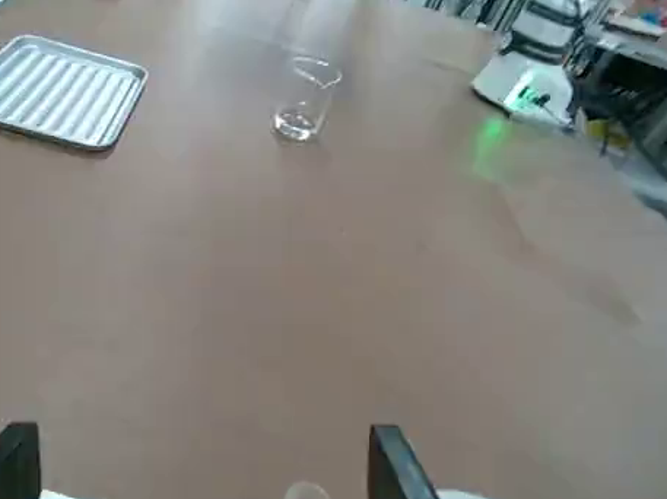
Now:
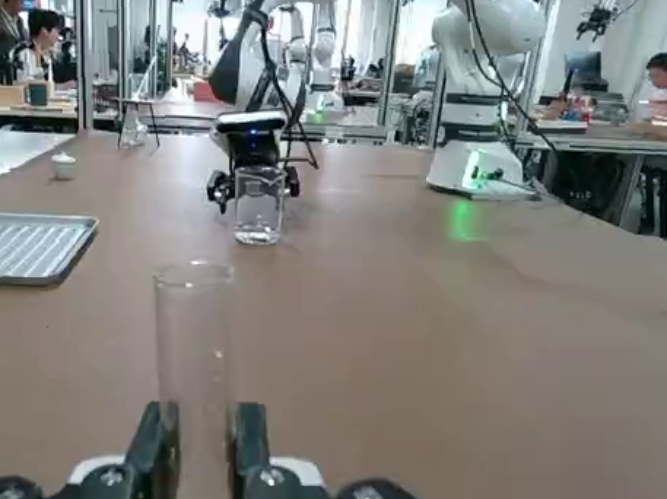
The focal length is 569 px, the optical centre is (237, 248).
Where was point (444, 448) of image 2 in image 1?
[399, 406]
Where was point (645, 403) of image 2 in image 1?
[565, 396]
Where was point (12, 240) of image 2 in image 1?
[62, 81]
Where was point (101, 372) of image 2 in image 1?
[142, 270]
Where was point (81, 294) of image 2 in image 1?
[126, 170]
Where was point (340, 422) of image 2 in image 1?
[327, 364]
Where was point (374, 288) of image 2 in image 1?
[387, 221]
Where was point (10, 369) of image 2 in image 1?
[67, 251]
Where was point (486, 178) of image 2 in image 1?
[531, 101]
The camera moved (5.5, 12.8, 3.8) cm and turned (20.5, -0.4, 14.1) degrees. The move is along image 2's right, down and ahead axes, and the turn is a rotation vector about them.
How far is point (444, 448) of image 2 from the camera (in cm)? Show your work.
In image 1: (399, 406)
Lens distortion: small
Without the rotation = (399, 406) rotated by (-20.5, 0.4, -14.1) degrees = (499, 602)
Disparity in y = 602 - 448 = 154 px
Pixels from centre = 602 - 248 = 354 px
Depth = (focal length * move down - pixels from centre * move ahead) / disparity = (569 * 12.8 - 354 * 3.8) / 154 = (7283.2 - 1345.2) / 154 = 5938 / 154 = 38.6 cm
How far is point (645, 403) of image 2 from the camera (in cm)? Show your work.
In image 1: (565, 396)
Lens distortion: small
Without the rotation = (565, 396) rotated by (-20.5, 0.4, -14.1) degrees = (677, 539)
Disparity in y = 539 - 403 = 136 px
Pixels from centre = 539 - 248 = 291 px
Depth = (focal length * move down - pixels from centre * move ahead) / disparity = (569 * 12.8 - 291 * 3.8) / 136 = (7283.2 - 1105.8) / 136 = 6177.4 / 136 = 45.4 cm
